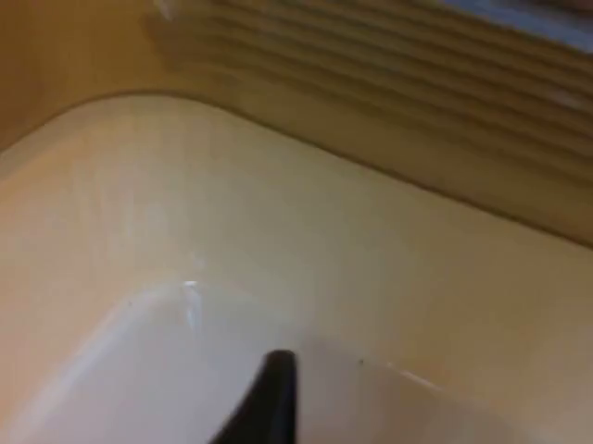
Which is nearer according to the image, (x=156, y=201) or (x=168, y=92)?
(x=168, y=92)

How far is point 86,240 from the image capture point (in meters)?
0.270

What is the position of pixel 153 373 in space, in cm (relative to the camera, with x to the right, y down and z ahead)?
(-7.2, 6.9, 28.8)

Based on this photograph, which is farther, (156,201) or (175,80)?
(156,201)

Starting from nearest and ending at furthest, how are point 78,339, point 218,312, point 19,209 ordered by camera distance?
point 19,209 < point 78,339 < point 218,312

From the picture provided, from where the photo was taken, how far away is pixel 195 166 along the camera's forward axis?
286 millimetres

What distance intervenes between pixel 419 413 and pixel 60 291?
0.190 meters

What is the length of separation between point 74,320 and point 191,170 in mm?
95

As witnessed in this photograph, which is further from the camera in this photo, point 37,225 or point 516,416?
point 516,416

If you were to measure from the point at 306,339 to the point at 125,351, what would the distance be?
97 mm

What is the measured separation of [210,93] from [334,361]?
0.509 ft

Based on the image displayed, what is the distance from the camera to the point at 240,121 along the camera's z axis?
0.260 m

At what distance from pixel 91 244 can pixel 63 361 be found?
6.1 centimetres

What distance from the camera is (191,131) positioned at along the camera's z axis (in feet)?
0.890

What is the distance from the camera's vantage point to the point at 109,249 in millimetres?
287

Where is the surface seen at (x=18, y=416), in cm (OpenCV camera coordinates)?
(-12.7, 8.2, 26.2)

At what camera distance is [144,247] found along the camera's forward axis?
308 mm

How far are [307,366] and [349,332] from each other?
1.21 inches

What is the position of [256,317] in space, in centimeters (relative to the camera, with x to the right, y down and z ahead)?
(-2.2, 4.6, 32.1)

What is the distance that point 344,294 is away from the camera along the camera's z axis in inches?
12.02

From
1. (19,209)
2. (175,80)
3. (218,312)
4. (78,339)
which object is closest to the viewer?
(19,209)

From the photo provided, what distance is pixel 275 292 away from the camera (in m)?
0.321

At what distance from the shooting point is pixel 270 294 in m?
0.323
